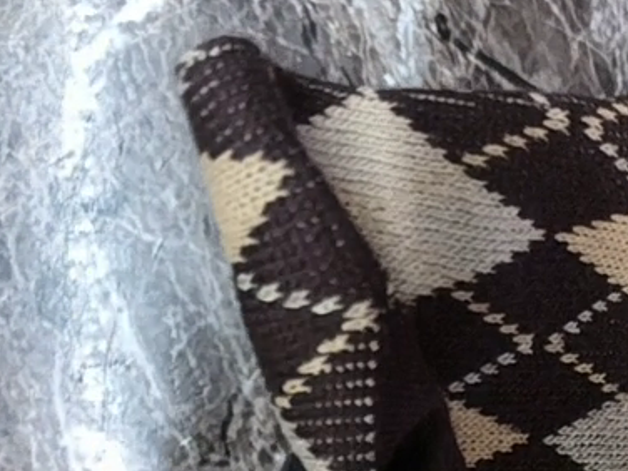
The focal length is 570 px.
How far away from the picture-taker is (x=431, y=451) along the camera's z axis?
3.10 inches

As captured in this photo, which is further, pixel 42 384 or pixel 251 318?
pixel 42 384

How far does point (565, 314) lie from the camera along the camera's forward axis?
8.8 centimetres

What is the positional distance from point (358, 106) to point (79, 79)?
49 mm

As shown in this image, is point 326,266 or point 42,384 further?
point 42,384

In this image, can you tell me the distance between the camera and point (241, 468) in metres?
0.097

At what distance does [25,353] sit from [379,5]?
88 millimetres

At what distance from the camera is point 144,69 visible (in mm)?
93

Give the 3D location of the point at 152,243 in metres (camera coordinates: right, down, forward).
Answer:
(-0.027, 0.001, 0.094)

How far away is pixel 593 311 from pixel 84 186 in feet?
0.293

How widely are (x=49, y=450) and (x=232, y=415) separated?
0.037m

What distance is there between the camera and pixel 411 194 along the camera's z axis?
8.4 cm

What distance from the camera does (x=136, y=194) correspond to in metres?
0.094

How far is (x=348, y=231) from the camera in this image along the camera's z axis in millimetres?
69

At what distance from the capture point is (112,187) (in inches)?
3.69

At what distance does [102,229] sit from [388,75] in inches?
2.18

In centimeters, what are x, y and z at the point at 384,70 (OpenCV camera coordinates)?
(1.2, -2.8, 9.5)

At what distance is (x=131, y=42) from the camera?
0.093 meters

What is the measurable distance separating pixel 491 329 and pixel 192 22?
0.072 meters

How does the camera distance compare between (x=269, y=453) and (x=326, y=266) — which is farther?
(x=269, y=453)

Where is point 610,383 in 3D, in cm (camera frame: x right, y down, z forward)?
(5.2, 2.5, 8.9)
